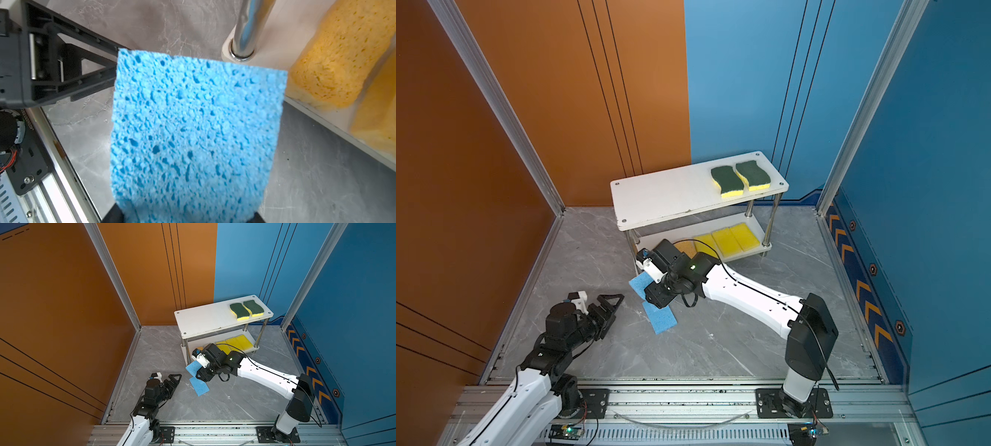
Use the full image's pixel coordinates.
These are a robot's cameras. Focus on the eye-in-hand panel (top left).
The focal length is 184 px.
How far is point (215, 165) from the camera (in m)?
0.08
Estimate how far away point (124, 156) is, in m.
0.08
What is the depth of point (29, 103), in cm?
12.1
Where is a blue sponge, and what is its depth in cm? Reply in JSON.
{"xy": [193, 127], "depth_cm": 8.1}
